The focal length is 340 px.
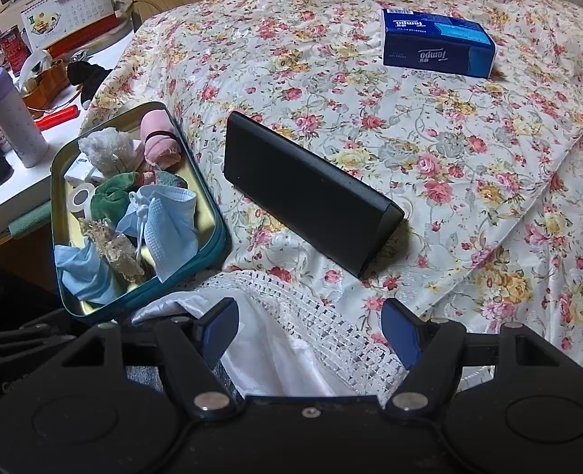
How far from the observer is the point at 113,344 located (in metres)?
0.075

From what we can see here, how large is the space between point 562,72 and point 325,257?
0.541 m

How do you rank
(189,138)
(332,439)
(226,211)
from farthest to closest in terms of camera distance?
(189,138) > (226,211) > (332,439)

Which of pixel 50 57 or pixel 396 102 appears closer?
pixel 396 102

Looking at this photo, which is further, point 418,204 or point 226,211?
point 226,211

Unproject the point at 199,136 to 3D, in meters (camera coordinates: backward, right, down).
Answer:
(-0.379, -0.110, -0.118)

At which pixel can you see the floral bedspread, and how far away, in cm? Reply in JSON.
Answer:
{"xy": [395, 105], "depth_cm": 33.8}

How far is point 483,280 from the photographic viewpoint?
0.231 metres

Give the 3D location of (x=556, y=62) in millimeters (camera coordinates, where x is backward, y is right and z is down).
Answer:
(-415, 484, -319)

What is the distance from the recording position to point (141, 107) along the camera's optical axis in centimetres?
44.5

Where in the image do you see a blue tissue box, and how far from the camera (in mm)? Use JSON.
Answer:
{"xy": [438, 43], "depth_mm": 346}

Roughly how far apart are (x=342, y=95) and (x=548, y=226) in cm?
25.7

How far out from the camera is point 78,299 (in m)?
0.318

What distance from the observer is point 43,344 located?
108 millimetres

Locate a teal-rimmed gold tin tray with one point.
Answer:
(209, 213)

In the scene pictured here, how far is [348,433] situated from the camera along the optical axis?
50 millimetres

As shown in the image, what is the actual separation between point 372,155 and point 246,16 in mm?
407

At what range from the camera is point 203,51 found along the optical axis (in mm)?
450

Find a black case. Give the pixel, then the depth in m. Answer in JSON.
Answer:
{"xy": [309, 191], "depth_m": 0.246}

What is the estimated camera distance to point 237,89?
1.254 ft
